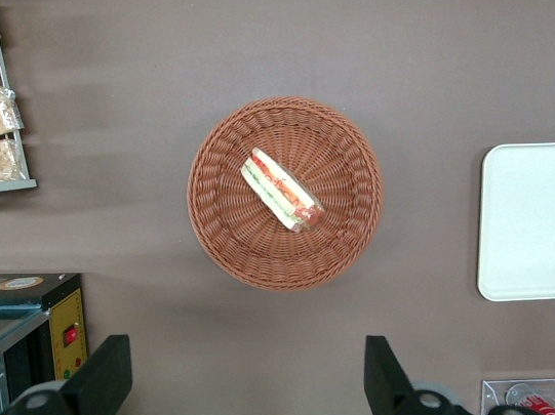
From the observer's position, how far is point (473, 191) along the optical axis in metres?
0.626

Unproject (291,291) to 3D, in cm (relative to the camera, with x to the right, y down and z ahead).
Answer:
(2.2, 12.7, 59.8)

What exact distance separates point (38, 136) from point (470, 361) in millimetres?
789

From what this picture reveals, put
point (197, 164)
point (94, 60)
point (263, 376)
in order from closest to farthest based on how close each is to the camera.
point (197, 164)
point (94, 60)
point (263, 376)

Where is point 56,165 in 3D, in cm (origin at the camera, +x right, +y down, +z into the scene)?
(-34.0, -6.5, 61.4)

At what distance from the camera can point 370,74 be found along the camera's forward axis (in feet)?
1.974

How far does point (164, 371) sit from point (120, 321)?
112mm

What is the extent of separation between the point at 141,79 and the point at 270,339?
1.500 ft

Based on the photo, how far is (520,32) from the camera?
1.949ft

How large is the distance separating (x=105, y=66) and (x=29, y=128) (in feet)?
0.493

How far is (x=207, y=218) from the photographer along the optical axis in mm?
582

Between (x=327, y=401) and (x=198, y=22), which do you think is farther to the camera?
(x=327, y=401)

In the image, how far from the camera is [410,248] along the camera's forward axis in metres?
0.640

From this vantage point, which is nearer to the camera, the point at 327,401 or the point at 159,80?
the point at 159,80

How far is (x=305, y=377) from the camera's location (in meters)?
0.665

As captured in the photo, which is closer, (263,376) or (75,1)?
(75,1)

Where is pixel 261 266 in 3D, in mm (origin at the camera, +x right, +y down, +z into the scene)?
(-25, 91, 603)

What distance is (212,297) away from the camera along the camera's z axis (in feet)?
2.119

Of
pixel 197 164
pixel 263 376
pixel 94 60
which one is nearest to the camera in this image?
pixel 197 164

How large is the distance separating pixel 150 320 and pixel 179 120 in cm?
32.7

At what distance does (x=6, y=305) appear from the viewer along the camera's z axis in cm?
53.3

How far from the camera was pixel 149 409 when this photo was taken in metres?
0.671

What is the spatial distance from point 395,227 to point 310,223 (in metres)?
0.163
